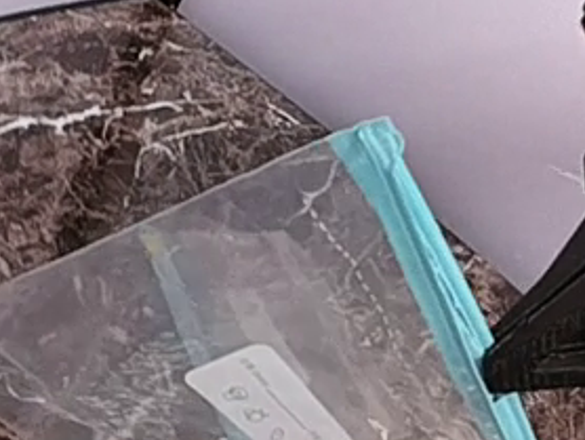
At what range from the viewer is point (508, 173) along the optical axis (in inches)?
29.61

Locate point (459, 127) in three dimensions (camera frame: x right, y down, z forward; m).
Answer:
(0.179, -0.102, 0.763)

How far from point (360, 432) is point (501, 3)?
58.4cm

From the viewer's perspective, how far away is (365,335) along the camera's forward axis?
20.2 centimetres

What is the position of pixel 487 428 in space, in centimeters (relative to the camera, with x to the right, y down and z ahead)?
(6.5, 6.9, 22.8)

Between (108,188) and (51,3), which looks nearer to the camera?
(108,188)

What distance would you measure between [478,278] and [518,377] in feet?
1.574

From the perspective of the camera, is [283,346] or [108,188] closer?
[283,346]

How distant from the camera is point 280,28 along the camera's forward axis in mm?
834

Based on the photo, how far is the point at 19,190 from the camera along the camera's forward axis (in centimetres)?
48.5

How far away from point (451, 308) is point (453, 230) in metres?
0.622

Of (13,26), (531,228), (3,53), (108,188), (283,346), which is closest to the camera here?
(283,346)

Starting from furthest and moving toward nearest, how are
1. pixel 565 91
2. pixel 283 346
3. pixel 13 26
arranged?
pixel 565 91
pixel 13 26
pixel 283 346

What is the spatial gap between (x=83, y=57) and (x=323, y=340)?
0.521 m

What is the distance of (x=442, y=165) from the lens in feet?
2.581

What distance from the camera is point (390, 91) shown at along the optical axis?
790 mm

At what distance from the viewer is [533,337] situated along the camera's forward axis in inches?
8.48

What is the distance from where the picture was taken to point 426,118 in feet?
2.558

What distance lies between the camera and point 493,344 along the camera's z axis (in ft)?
0.726

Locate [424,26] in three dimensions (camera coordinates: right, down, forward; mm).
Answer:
(138, -209, 749)

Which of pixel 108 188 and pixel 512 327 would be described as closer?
pixel 512 327

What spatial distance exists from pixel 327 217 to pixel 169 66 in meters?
0.563

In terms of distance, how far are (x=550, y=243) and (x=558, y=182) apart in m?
0.069
